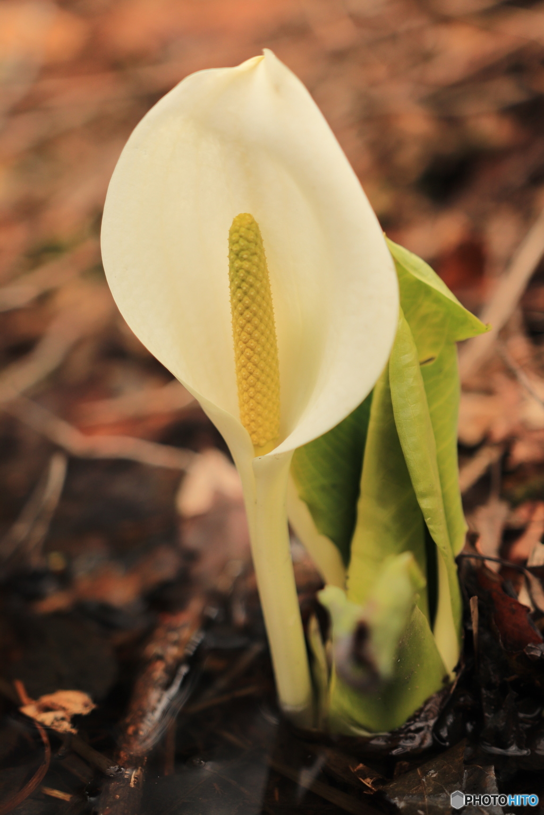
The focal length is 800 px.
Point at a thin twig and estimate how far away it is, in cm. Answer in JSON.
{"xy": [96, 442], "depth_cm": 54.2}
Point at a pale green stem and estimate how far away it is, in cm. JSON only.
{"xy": [278, 585], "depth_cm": 29.0}
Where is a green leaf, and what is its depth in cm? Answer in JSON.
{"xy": [426, 479], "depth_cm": 26.1}
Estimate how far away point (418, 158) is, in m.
0.69
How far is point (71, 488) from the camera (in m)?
0.52
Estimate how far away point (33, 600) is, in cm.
44.5
